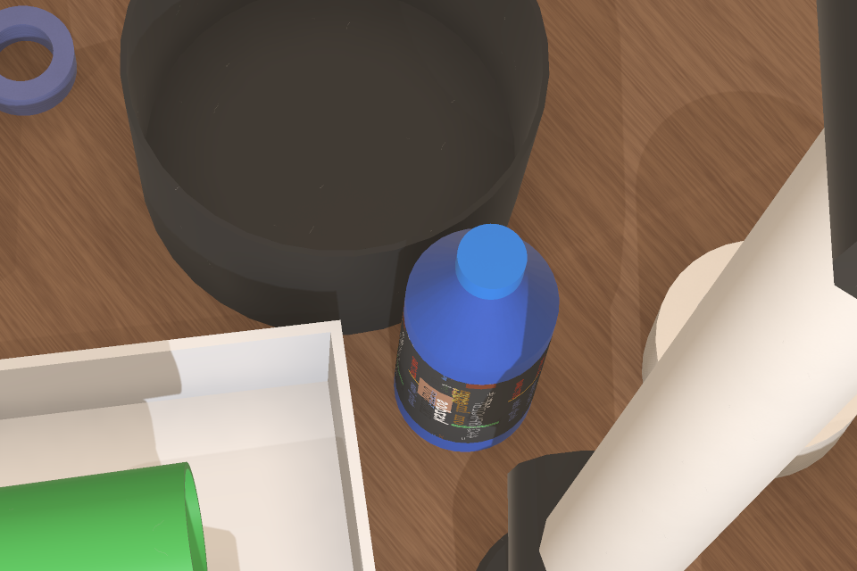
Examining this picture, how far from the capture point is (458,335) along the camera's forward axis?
1080mm

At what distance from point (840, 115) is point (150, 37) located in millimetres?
640

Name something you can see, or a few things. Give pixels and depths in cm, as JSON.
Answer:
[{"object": "bottle", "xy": [474, 337], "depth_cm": 107.8}]

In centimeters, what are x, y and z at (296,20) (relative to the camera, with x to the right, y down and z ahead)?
(-6.8, -13.7, 127.6)

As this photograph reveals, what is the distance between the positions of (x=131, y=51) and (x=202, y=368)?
0.502ft

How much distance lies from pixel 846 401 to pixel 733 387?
1.42 inches

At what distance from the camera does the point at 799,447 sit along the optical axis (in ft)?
2.668

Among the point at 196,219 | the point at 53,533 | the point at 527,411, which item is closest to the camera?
the point at 53,533

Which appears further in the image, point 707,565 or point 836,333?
point 707,565

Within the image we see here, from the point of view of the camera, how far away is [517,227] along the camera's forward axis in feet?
4.092

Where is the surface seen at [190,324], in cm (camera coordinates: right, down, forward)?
(-11.8, 1.9, 121.9)

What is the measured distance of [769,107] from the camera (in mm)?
1279

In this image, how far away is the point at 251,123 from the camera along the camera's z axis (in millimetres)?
1255

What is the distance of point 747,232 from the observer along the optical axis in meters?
1.253

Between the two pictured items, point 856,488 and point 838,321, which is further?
point 856,488

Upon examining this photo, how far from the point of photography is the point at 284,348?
115.5 cm

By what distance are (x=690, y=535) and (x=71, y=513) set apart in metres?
0.290

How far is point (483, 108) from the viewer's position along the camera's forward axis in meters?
1.265
